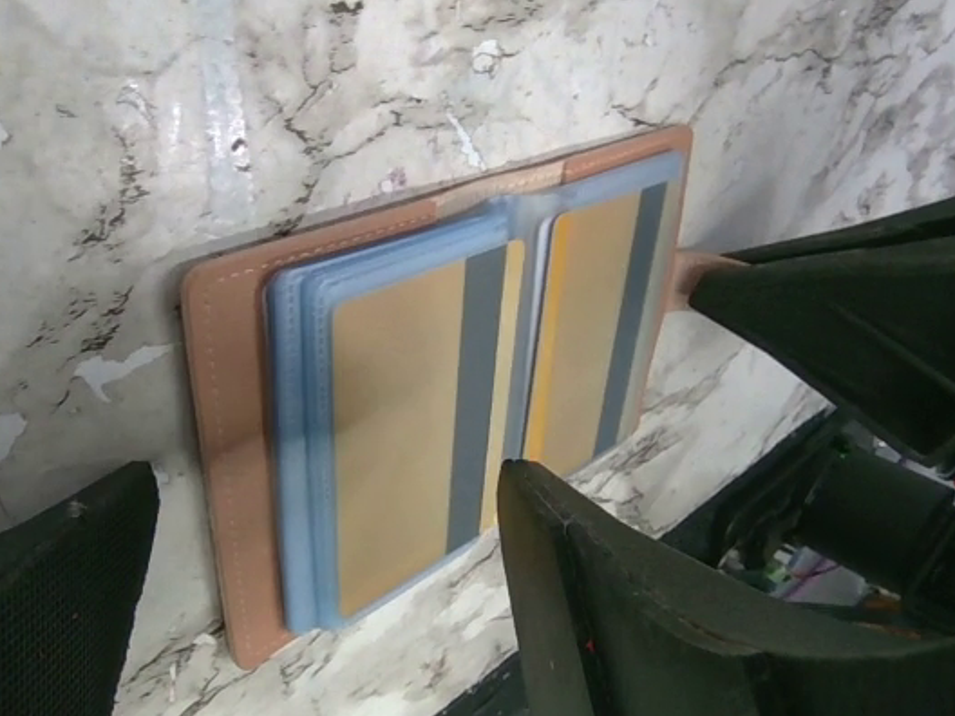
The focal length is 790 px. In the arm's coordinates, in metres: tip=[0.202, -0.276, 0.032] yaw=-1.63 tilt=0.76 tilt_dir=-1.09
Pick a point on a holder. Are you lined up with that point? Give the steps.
Holder: pixel (223, 423)
Going straight down, the gripper lands at: (281, 442)
Error right in the picture ≈ -0.010 m
Error up in the picture ≈ 0.007 m
Picture right, in the arm's axes = (cos(yaw), sin(yaw)) = (cos(-1.63), sin(-1.63)) = (-0.059, -0.998)
Picture up, in the arm's axes = (-sin(yaw), cos(yaw)) = (0.998, -0.059)
Move = error right × picture right + error up × picture up = -0.010 × (-0.059, -0.998) + 0.007 × (0.998, -0.059) = (0.008, 0.010) m
Target = tip + move = (0.202, -0.276) + (0.008, 0.010) = (0.210, -0.266) m
Distance to move = √(0.008² + 0.010²) = 0.013 m
Lined up (within 0.02 m)? 0.013 < 0.02, so yes
